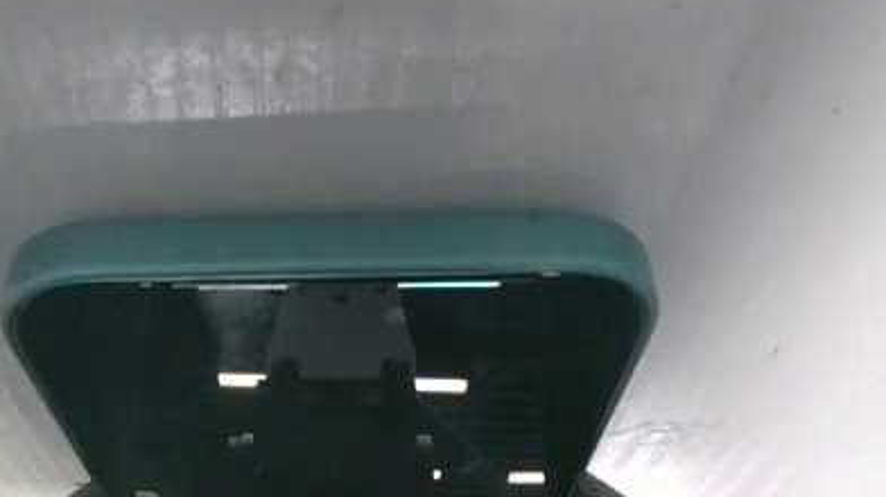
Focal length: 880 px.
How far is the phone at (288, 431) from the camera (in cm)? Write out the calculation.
True span: about 7.2 cm
Edges: (68, 436), (606, 426)
Apparent span = sqrt((606 - 68)^2 + (436 - 426)^2) = 538 px
Depth = focal length * true span / apparent span = 880 * 7.2 / 538 = 11.8 cm
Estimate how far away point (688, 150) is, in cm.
8.8
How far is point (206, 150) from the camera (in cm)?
8.7
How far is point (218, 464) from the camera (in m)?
0.126
